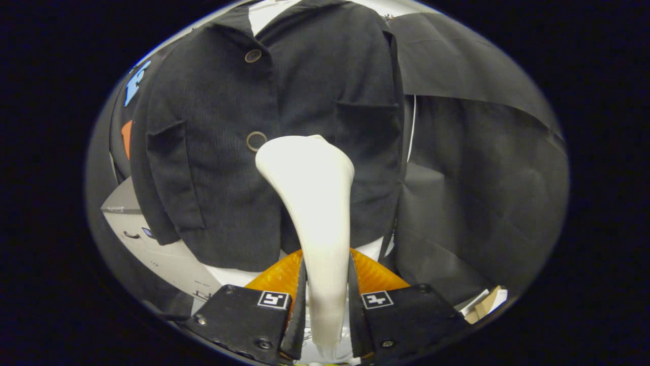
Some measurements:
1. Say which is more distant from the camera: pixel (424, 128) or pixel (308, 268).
pixel (424, 128)
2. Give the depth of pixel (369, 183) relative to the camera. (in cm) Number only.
19.2
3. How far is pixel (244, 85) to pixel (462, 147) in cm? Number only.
67.9
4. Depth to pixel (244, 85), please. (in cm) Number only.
11.5
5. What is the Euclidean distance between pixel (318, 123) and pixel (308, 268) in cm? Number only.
15.3
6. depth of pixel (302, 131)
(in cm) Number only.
15.9
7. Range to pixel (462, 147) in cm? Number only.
44.7
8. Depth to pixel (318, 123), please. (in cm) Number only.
16.0
